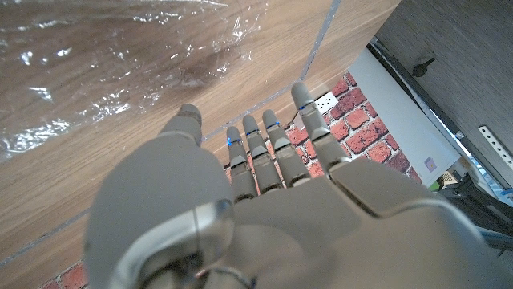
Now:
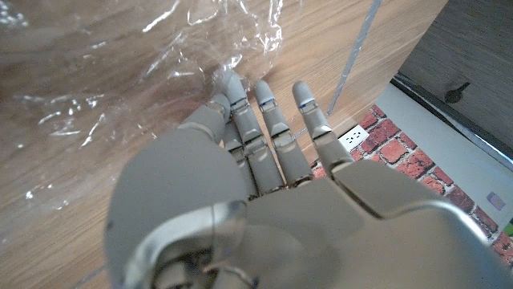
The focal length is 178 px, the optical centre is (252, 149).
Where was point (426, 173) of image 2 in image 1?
[380, 139]
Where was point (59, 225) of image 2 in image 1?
[38, 171]
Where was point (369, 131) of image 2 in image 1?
[339, 98]
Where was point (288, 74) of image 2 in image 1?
[261, 37]
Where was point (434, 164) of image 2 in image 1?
[387, 131]
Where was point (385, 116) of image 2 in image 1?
[356, 84]
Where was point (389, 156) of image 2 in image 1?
[352, 123]
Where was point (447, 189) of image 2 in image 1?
[393, 152]
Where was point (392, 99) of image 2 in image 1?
[367, 67]
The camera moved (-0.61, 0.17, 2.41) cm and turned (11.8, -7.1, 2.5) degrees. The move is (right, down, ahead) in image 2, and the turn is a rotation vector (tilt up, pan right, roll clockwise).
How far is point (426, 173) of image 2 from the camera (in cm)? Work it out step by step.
Match in image 1: (380, 139)
Lens distortion: small
Corrected for the turn = (380, 139) rotated by (-11.8, 7.1, -2.5) degrees = (418, 170)
Parallax in x = 418 - 426 = -8 px, too small to triangulate
Depth ≈ 57.3 cm
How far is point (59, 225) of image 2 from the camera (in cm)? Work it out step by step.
Match in image 1: (38, 171)
Lens distortion: small, but non-square pixels can throw off triangulation
Depth ≈ 16.1 cm
